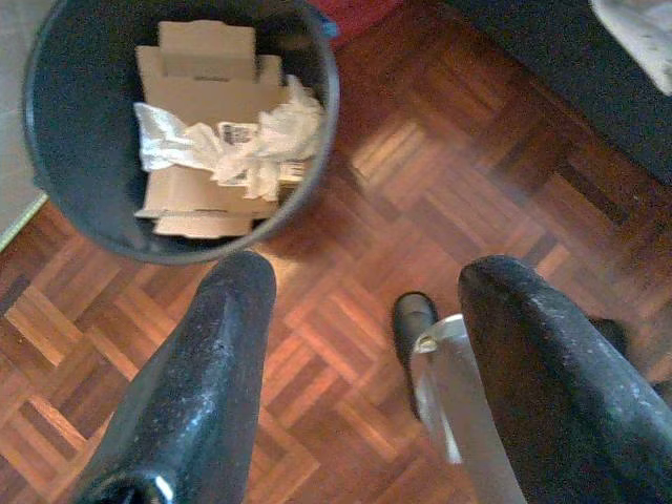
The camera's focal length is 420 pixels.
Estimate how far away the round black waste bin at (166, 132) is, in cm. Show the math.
Real size ≈ 29.5 cm
Edges: (26, 132), (334, 132)
Apparent size = 334 - 26 = 308 px
Depth = focal length * real size / apparent size = 420 * 29.5 / 308 = 40.2 cm
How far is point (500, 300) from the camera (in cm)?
8.2
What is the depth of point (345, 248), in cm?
65.4
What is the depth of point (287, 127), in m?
0.504
